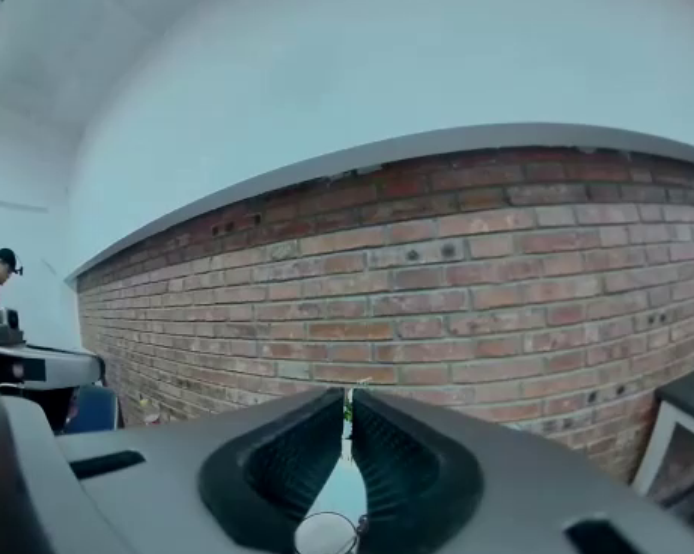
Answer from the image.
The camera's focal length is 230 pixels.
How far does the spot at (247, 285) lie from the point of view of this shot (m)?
0.669 metres.
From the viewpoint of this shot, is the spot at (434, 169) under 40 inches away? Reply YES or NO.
YES.
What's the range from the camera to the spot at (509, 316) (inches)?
17.8 inches.
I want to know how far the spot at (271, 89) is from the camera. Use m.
0.503 metres.
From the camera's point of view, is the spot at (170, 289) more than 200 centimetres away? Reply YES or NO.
NO.
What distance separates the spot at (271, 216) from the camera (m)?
0.647 metres.
